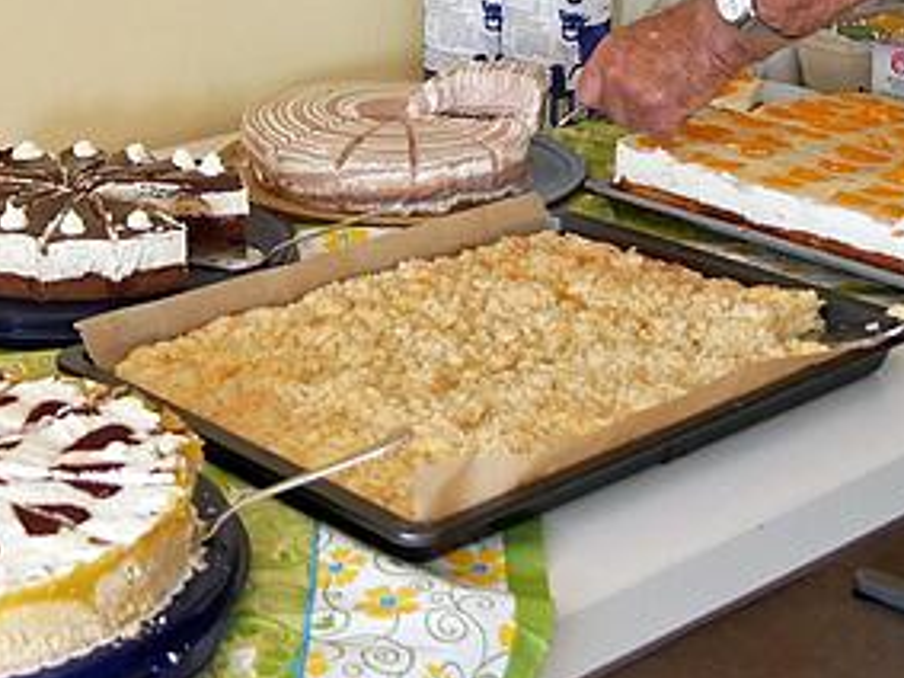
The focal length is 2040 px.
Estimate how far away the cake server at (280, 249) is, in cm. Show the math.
Opposite edges: (189, 265), (366, 229)
Actual size ≈ 13.3 cm
Size in pixels = √((366 − 189)² + (265 − 229)²) = 181 px
Depth = focal length × actual size ÷ size in pixels = 2040 × 13.3 ÷ 181 = 149.9 cm
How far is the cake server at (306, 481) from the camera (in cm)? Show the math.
Opposite edges: (203, 530), (405, 434)
Actual size ≈ 12.1 cm
Size in pixels = √((405 − 203)² + (530 − 434)²) = 224 px
Depth = focal length × actual size ÷ size in pixels = 2040 × 12.1 ÷ 224 = 110.2 cm
